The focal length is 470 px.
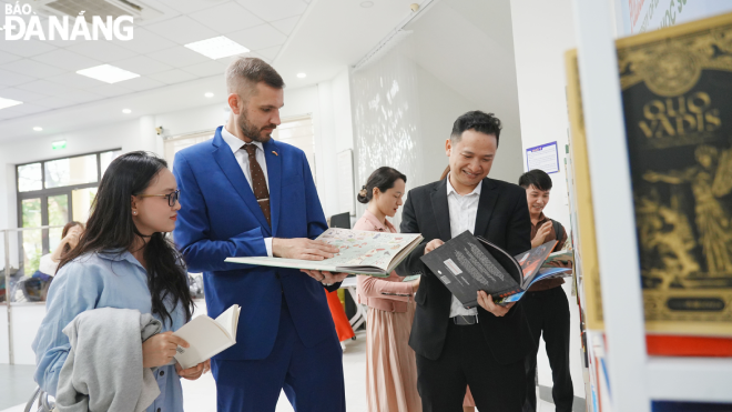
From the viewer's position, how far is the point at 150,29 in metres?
5.40

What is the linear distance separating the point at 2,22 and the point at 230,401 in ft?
18.5

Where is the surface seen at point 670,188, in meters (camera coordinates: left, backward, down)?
(-0.24, -0.37, -0.01)

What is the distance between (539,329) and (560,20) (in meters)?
1.99

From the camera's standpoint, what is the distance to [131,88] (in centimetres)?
739

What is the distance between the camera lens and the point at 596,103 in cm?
36

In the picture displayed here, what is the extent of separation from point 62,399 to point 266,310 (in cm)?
55

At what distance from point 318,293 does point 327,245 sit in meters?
0.27

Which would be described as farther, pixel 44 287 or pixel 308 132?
pixel 308 132

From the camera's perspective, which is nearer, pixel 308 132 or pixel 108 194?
pixel 108 194

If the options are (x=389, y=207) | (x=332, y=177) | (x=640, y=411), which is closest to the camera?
(x=640, y=411)

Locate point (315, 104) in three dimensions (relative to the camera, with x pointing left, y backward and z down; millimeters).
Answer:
(830, -7715, -1661)

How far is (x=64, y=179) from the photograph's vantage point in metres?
9.57

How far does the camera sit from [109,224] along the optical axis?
53.9 inches

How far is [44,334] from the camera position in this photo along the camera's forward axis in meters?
1.21

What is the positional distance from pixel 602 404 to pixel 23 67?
7662 mm

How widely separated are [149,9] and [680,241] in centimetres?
563

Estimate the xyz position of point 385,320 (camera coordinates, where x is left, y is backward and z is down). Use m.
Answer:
(-0.10, -2.50, 0.61)

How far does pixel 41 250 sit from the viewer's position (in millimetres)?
4953

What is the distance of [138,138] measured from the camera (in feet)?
29.2

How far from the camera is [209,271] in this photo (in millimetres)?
1505

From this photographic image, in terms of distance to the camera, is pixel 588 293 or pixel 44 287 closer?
pixel 588 293

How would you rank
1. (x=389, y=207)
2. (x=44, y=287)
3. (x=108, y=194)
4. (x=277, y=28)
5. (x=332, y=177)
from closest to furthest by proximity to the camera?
(x=108, y=194), (x=389, y=207), (x=44, y=287), (x=277, y=28), (x=332, y=177)
